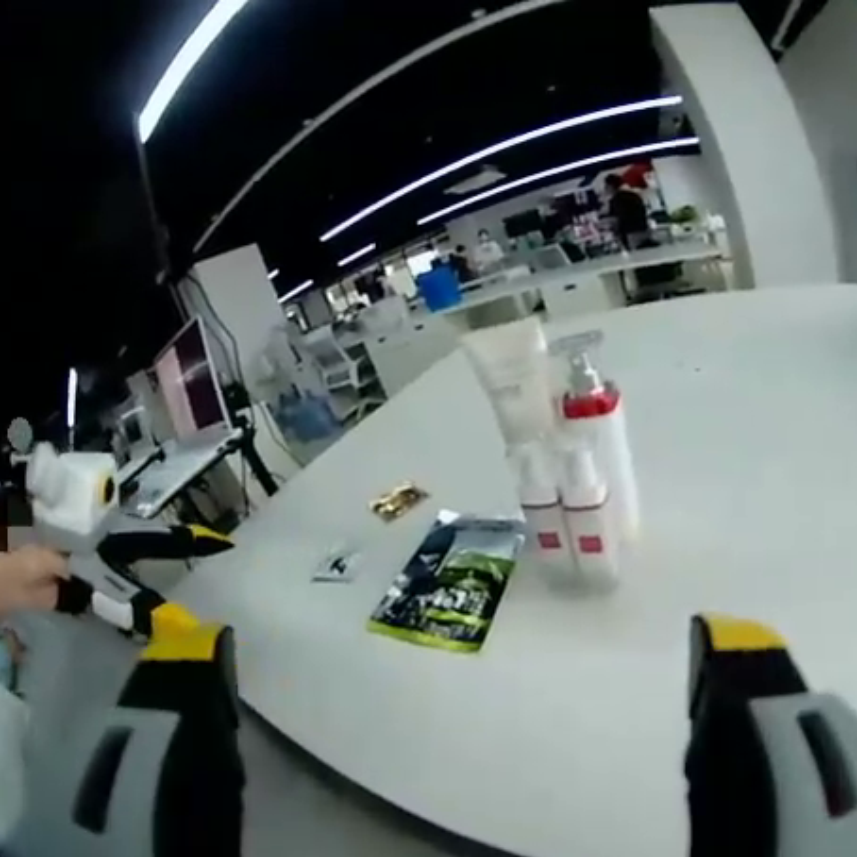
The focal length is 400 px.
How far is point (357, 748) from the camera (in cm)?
20.3
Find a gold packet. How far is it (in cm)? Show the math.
Position in the image: (408, 495)
Edge pixels: (376, 514), (420, 488)
Size in pixels = sqrt((420 - 376)^2 + (514 - 488)^2) = 51 px
Actual size ≈ 6.5 cm
Distance from the camera = focal length * actual size / size in pixels = 400 * 6.5 / 51 = 51.0 cm
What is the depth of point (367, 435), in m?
0.801
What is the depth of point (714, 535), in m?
0.257
